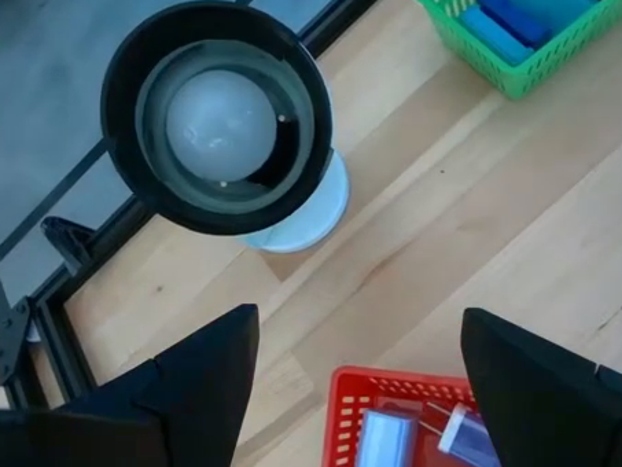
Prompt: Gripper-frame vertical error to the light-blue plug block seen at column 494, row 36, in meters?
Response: up by 0.089 m

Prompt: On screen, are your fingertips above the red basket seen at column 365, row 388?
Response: yes

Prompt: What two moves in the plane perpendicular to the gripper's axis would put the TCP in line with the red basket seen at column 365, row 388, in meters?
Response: right by 0.020 m, down by 0.121 m

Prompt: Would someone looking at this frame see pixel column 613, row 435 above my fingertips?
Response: no

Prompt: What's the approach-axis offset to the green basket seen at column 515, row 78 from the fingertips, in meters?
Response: roughly 0.216 m

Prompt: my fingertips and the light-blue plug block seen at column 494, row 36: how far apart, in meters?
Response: roughly 0.285 m

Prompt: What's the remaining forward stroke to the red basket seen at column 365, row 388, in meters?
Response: roughly 0.134 m

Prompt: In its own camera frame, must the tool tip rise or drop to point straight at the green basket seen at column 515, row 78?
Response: up

